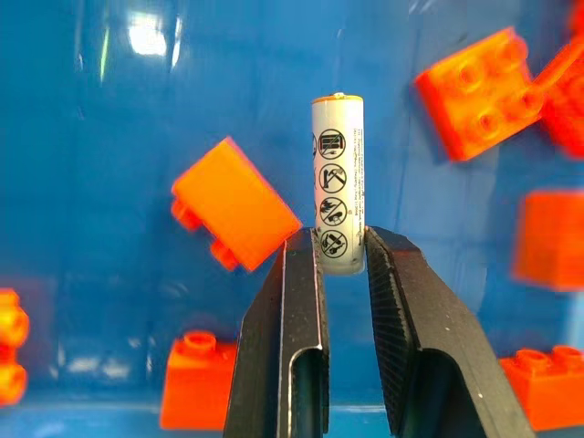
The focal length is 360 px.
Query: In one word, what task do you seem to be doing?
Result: Picking
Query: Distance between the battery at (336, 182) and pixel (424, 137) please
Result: 59 mm.
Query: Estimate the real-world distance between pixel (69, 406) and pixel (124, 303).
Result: 38 mm.
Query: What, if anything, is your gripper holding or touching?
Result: My gripper is holding a white cylindrical battery between its jaws.
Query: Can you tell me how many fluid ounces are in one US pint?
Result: 16 US fluid ounces
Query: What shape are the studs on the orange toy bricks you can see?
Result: The studs are round, like short cylinders.
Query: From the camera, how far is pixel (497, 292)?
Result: 147 mm.
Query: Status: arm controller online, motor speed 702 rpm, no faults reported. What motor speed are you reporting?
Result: 702 rpm
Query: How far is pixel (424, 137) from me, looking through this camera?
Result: 135 mm.
